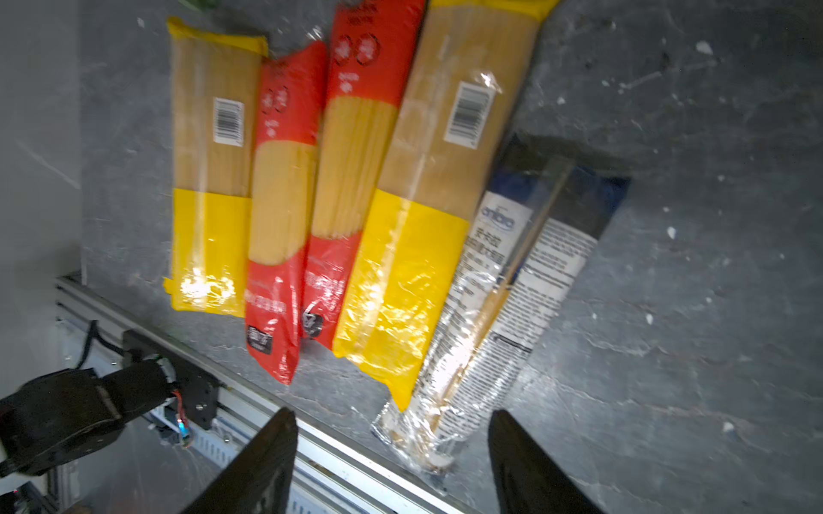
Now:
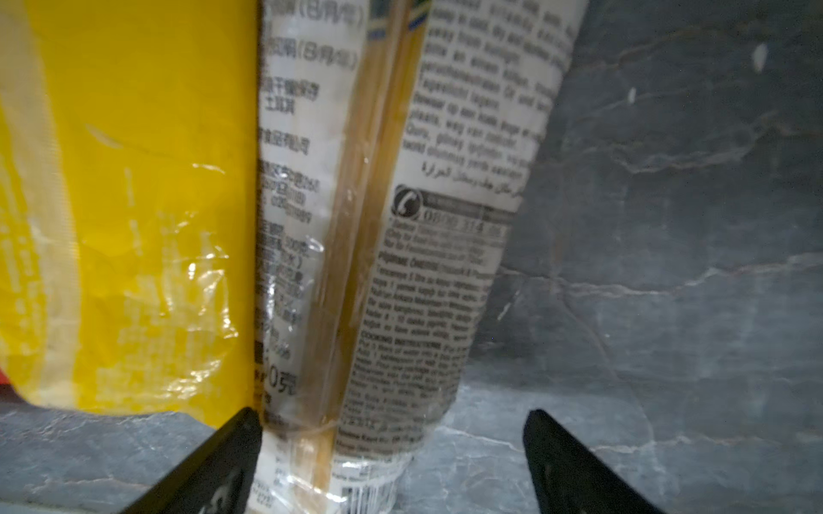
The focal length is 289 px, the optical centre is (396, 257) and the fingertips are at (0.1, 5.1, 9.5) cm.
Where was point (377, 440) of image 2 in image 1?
[460, 417]
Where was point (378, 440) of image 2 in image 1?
[461, 417]
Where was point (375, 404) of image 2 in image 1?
[463, 401]
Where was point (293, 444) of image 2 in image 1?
[424, 409]
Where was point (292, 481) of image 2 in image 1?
[420, 425]
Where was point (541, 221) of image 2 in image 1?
[551, 352]
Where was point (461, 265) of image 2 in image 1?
[506, 360]
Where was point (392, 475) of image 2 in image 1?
[461, 438]
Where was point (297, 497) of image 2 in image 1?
[419, 432]
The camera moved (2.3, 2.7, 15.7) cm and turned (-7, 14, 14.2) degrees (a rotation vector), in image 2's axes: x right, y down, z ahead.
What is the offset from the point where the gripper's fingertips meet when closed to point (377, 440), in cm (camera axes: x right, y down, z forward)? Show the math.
Same point in image 1: (460, 417)
Lens distortion: small, but non-square pixels can throw off triangulation
Estimated depth ≈ 9.2 cm
Right of the camera ≈ -0.6 cm
Down from the camera ≈ 5.4 cm
Offset = (right, down, depth) - fingertips = (-0.6, 5.4, 9.2) - (0.1, 5.1, 9.5) = (-0.7, 0.3, -0.3) cm
Would closing now pinch that exact spot? yes
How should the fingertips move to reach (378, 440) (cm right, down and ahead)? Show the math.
Same point in image 1: (461, 417)
Lens distortion: small, but non-square pixels can throw off triangulation
Estimated depth ≈ 9.2 cm
Right of the camera ≈ -0.6 cm
Down from the camera ≈ 5.4 cm
Offset = (right, down, depth) - fingertips = (-0.6, 5.4, 9.2) - (0.1, 5.1, 9.5) = (-0.7, 0.3, -0.3) cm
Would closing now pinch that exact spot? yes
